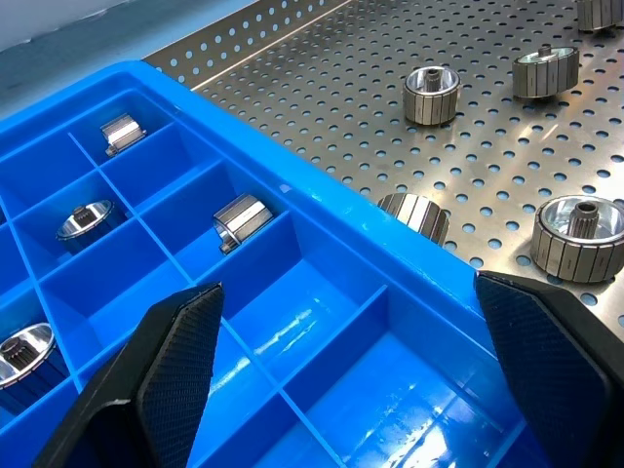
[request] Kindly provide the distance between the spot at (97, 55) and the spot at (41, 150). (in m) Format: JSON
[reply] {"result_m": 0.222}
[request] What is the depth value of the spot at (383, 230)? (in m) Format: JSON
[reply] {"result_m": 0.128}
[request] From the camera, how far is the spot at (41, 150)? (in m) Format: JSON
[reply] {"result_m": 0.224}
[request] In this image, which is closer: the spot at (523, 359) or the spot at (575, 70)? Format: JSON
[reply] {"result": "spot at (523, 359)"}
